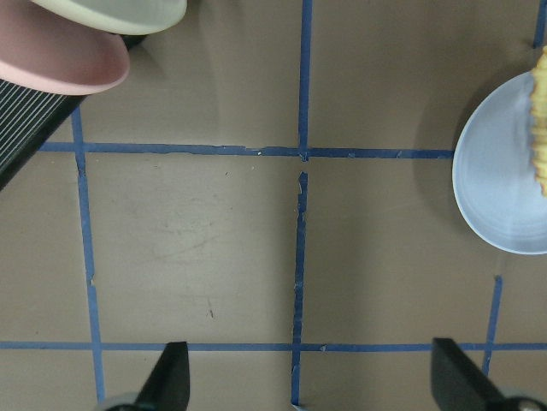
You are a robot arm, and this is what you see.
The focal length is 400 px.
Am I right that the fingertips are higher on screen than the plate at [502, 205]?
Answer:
no
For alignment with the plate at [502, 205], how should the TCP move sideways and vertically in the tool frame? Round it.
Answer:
24 cm right and 3 cm up
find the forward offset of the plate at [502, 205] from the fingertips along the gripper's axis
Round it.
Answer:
roughly 29 cm
